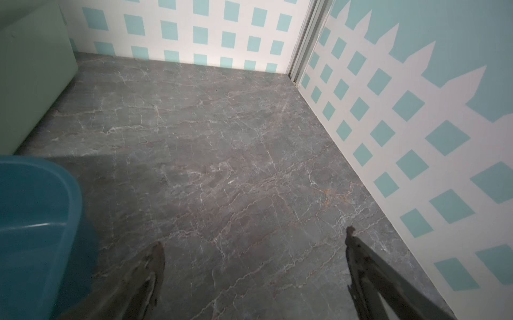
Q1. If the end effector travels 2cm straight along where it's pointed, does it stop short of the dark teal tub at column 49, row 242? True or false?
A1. True

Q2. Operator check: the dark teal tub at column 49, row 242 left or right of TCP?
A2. I'm going with left.

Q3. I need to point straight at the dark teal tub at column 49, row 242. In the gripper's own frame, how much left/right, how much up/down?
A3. It's 16.0cm left and 3.1cm down in the gripper's frame.

